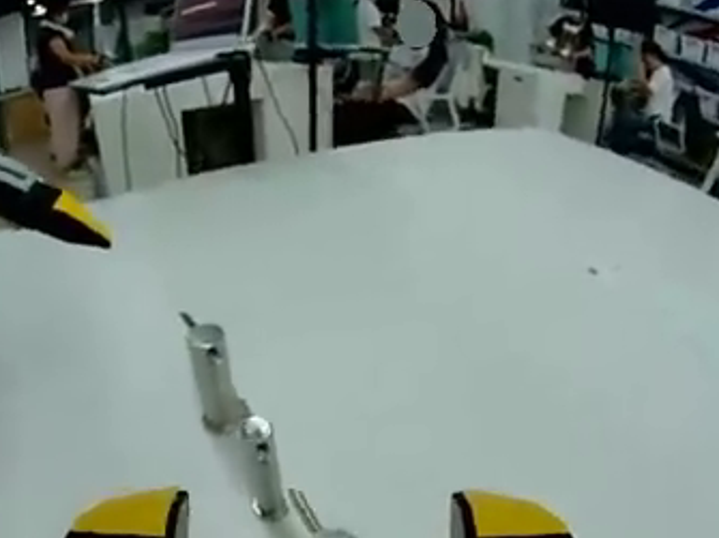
pixel (619, 530) distance from viewpoint ... 188mm
distance from camera to pixel (602, 275) ... 425mm
greater camera distance (pixel (561, 479), pixel (612, 35)) ... pixel (612, 35)
true distance pixel (539, 136) to pixel (602, 275) ... 668mm
closer to viewer pixel (243, 204) vs pixel (511, 256) ... pixel (511, 256)
pixel (539, 136) distance from lens ... 985mm
line length pixel (561, 479) to pixel (511, 256) ... 266mm
